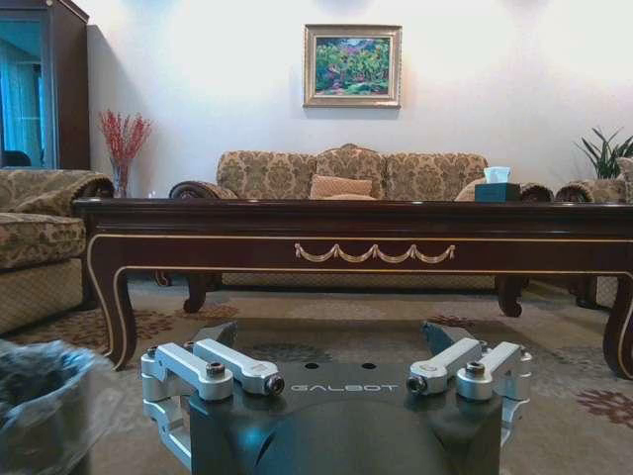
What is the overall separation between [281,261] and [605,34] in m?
3.602

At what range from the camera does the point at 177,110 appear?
10.538ft

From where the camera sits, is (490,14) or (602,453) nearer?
(602,453)

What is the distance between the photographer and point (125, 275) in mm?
1153

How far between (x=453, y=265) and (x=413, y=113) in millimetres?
2383

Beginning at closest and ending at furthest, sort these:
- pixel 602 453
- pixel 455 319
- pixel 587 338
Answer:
pixel 602 453 → pixel 587 338 → pixel 455 319

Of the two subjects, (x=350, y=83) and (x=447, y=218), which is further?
(x=350, y=83)

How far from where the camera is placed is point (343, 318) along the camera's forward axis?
1.774 meters

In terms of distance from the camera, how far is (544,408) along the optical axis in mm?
943

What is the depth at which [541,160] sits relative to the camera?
3.165m

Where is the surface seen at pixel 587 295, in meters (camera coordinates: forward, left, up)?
(1.985, -1.426, -0.288)

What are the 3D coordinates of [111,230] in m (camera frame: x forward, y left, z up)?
(1.114, 0.578, 0.028)

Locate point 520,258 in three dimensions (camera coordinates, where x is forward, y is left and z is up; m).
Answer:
(1.102, -0.599, -0.054)

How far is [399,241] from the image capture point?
110.2cm

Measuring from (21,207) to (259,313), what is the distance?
3.783ft

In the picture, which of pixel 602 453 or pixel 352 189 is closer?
pixel 602 453

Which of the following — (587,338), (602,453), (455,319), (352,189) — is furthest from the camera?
(352,189)

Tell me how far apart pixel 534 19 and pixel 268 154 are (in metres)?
2.423

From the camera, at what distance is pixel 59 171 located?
1.851m

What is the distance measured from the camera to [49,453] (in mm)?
446

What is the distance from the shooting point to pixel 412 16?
3.125 metres

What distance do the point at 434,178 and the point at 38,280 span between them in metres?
2.472

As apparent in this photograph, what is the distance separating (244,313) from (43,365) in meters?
1.280
